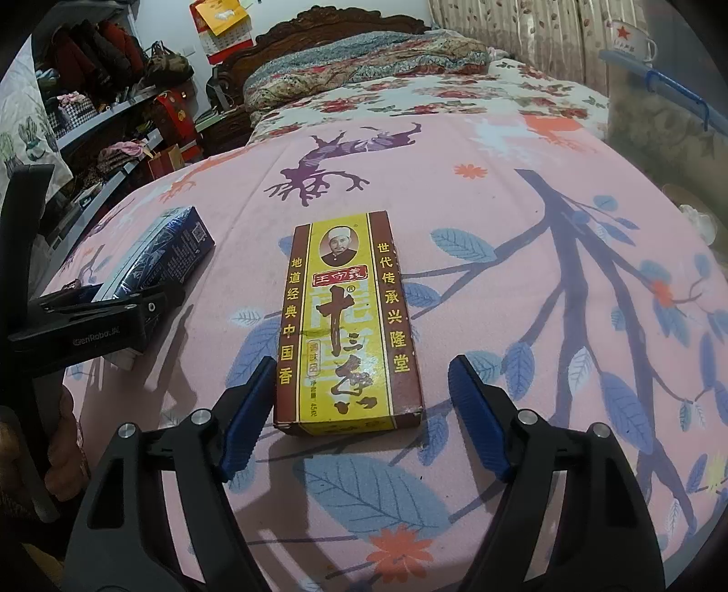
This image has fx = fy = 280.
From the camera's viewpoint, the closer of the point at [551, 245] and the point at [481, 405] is the point at [481, 405].
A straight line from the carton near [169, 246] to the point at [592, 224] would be 13.3 inches long.
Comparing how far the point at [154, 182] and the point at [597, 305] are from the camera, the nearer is the point at [597, 305].
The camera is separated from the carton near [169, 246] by 6.8 inches.
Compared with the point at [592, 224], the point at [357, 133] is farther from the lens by 7.8 inches.
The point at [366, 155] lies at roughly 11.6 inches from the camera.
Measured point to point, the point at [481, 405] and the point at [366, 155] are 11.5 inches apart.
